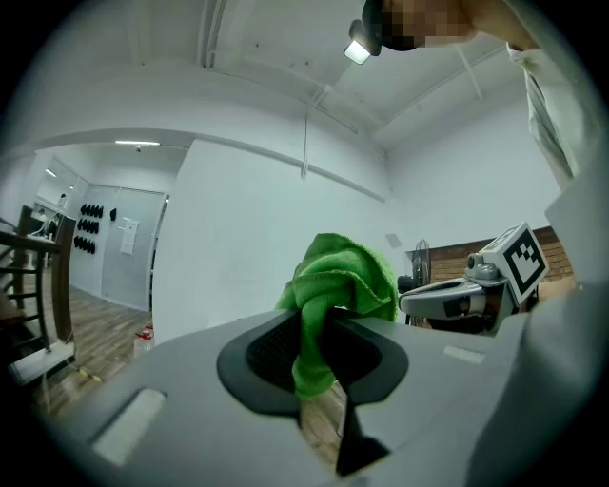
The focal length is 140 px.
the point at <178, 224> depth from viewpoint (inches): 30
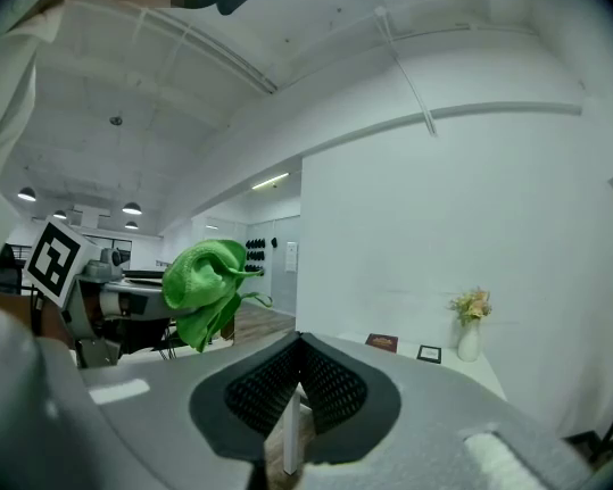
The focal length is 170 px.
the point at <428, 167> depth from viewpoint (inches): 33
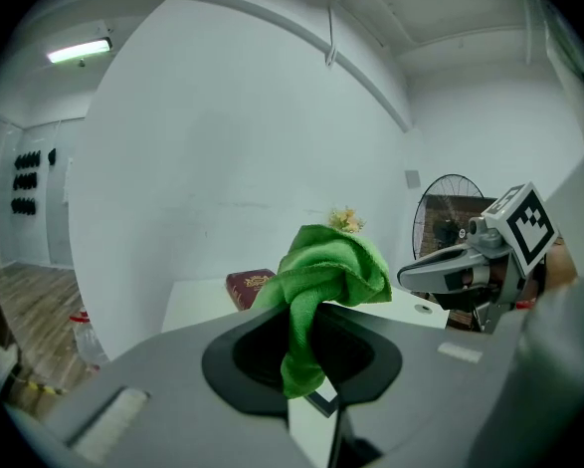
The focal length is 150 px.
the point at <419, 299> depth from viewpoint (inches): 17
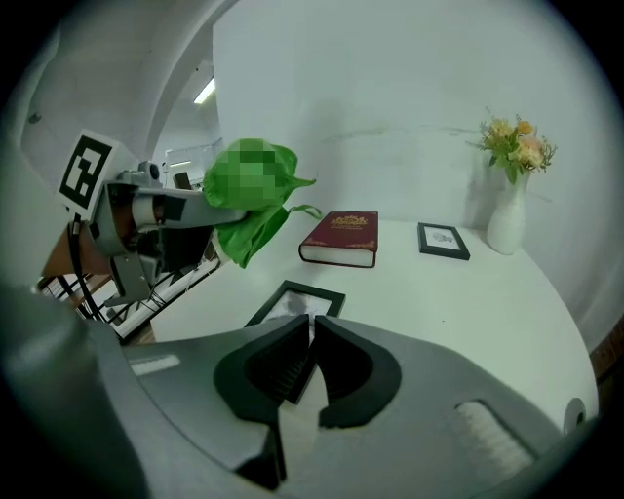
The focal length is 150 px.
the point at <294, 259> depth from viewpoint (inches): 13
